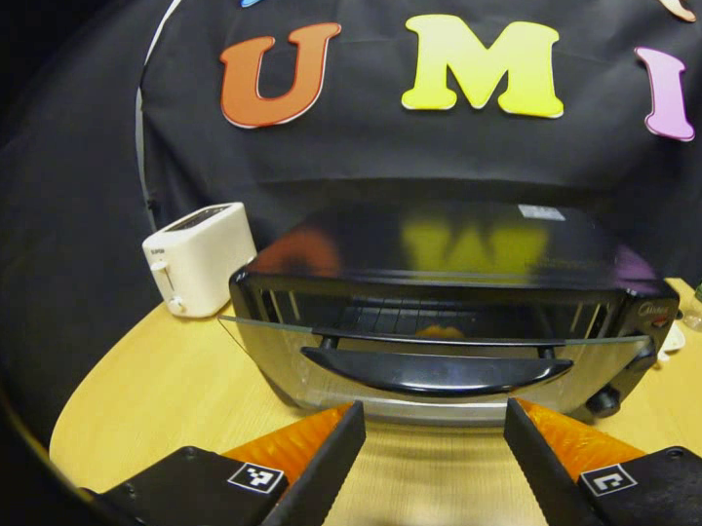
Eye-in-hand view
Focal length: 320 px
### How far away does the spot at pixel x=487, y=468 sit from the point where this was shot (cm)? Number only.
20.2

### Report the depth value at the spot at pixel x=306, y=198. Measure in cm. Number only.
68.2

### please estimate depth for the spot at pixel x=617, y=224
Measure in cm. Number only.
49.7

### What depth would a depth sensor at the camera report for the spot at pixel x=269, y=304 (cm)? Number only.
23.1

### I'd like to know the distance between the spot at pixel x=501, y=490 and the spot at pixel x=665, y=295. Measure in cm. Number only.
22.7

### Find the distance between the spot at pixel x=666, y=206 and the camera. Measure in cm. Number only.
43.1

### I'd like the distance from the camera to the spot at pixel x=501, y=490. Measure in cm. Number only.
17.6

